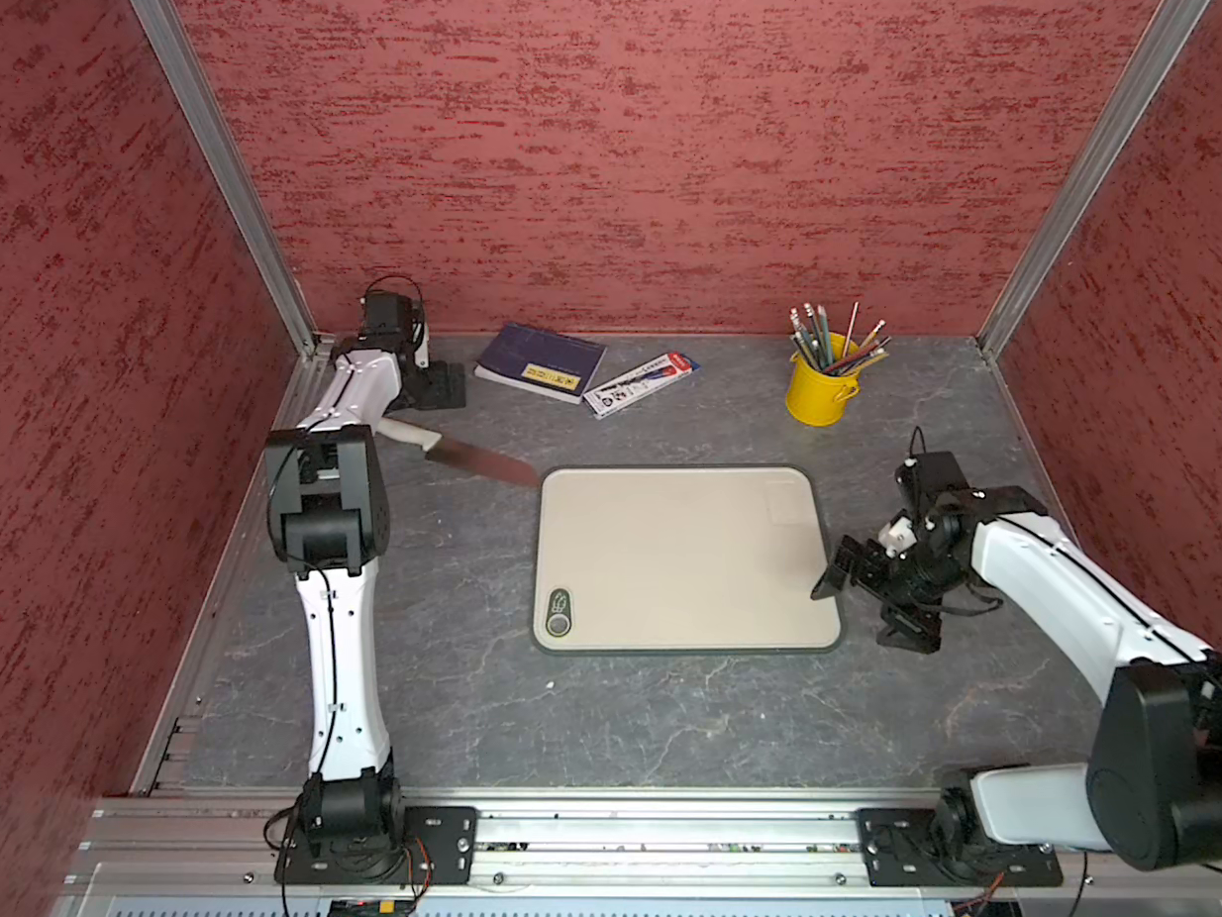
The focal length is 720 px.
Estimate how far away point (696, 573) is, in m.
0.95
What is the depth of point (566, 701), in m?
0.85
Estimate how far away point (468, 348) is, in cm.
122.0
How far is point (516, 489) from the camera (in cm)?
104.2
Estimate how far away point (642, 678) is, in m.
0.87
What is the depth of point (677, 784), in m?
0.80
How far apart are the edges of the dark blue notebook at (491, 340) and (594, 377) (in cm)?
18.9
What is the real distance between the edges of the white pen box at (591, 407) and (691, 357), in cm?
18.8
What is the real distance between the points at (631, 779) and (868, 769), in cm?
26.9
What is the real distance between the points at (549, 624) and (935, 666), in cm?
48.2
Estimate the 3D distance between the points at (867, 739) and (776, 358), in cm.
59.7
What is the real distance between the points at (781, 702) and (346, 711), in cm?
49.2
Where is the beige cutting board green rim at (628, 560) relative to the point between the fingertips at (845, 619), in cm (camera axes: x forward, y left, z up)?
11.2, 25.5, 4.5
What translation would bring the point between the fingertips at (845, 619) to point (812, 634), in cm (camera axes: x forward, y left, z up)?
4.9, 2.6, -3.3
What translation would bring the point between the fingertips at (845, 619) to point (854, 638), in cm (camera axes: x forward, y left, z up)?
5.4, -2.8, -4.0
